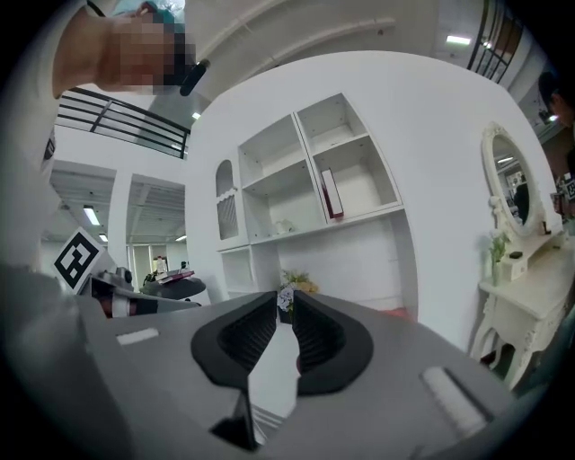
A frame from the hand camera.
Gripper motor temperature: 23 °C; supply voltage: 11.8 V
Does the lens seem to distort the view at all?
Yes, it looks like a fisheye view, with curved lines and dark corners.
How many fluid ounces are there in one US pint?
There are 16 US fluid ounces in one US pint.
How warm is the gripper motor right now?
23 °C
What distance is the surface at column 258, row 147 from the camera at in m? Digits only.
0.817
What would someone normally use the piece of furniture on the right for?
A vanity table like that is normally used for sitting at while grooming or putting on makeup.
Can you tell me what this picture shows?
It is a wide-angle view past a pair of black gripper fingers over a grey surface, facing a white wall unit with shelves, with a white vanity table and oval mirror to the right.
